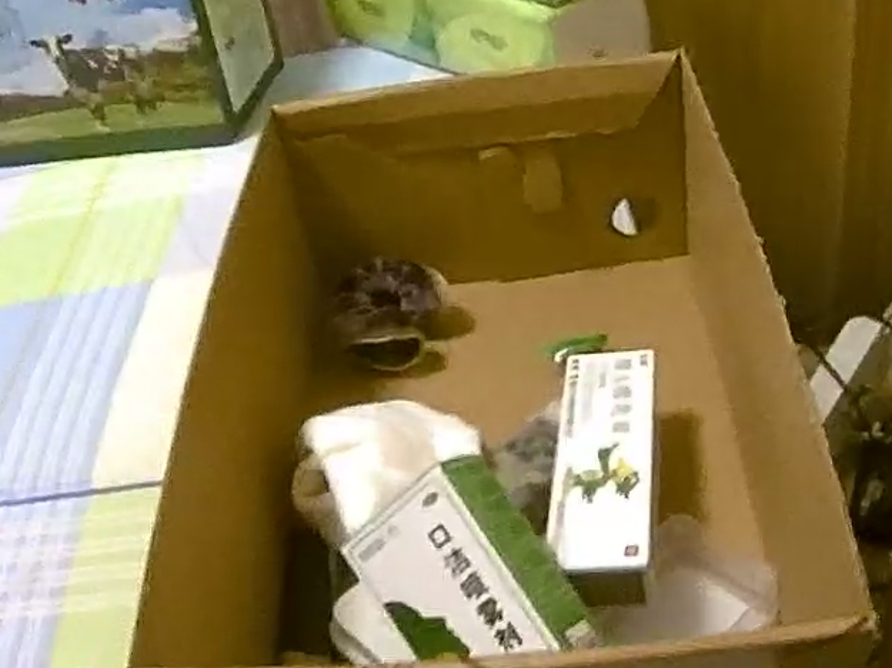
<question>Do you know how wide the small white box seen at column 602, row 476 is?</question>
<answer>3.9 cm</answer>
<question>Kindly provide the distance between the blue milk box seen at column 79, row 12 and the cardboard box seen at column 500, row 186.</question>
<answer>35.8 cm</answer>
